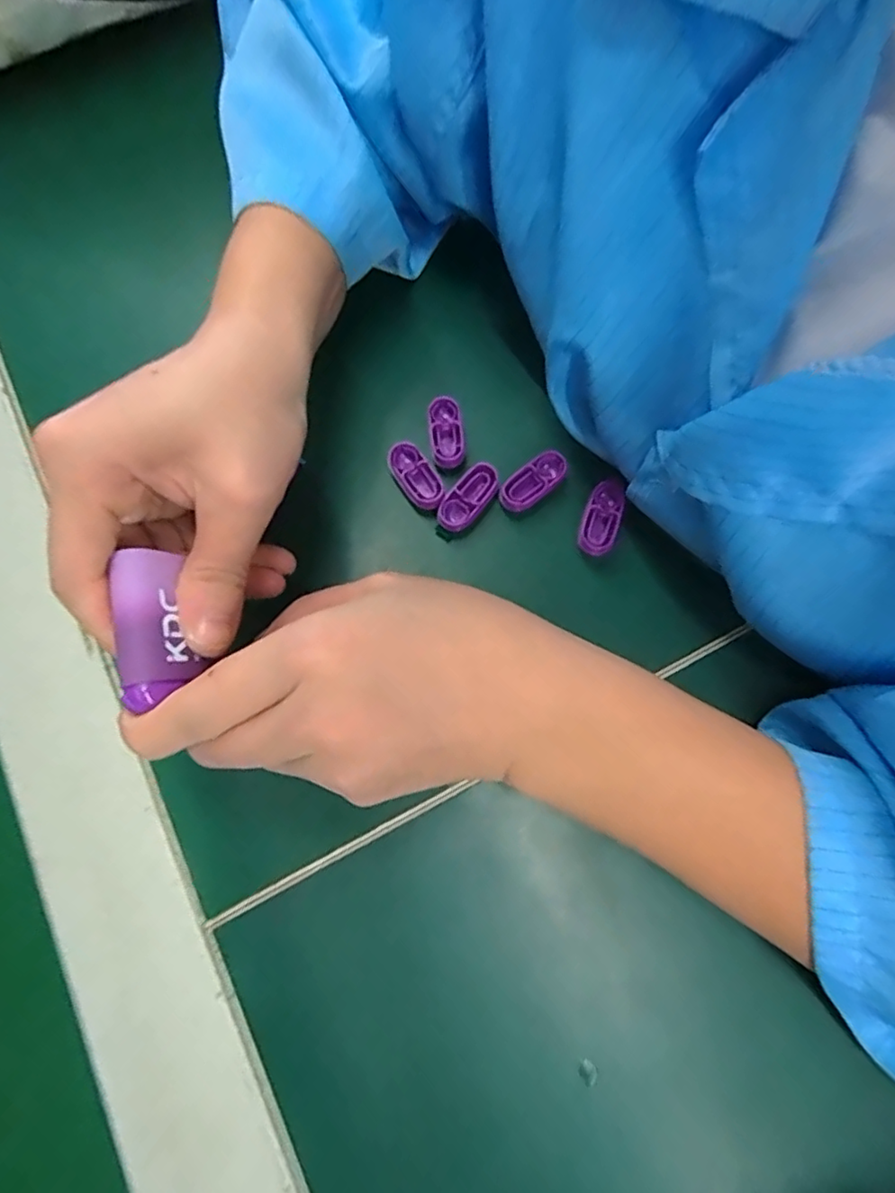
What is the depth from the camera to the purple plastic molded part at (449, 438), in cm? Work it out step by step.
Edges: (442, 395), (451, 471)
Actual size across the line of sight ≈ 3.6 cm
Size in pixels = √((451 - 442)² + (471 - 395)²) = 77 px
Focal length ≈ 590 px
Distance = focal length × actual size / size in pixels = 590 × 3.6 / 77 = 27.6 cm
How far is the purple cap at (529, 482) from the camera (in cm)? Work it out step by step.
Edges: (502, 507), (565, 457)
Actual size across the line of sight ≈ 3.6 cm
Size in pixels = √((565 - 502)² + (507 - 457)²) = 80 px
Distance = focal length × actual size / size in pixels = 590 × 3.6 / 80 = 26.6 cm
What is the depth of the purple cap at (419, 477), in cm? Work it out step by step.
Edges: (393, 445), (437, 508)
Actual size across the line of sight ≈ 3.5 cm
Size in pixels = √((437 - 393)² + (508 - 445)²) = 77 px
Distance = focal length × actual size / size in pixels = 590 × 3.5 / 77 = 26.8 cm
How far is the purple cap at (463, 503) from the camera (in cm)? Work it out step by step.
Edges: (493, 467), (442, 530)
Actual size across the line of sight ≈ 3.6 cm
Size in pixels = √((493 - 442)² + (530 - 467)²) = 81 px
Distance = focal length × actual size / size in pixels = 590 × 3.6 / 81 = 26.2 cm
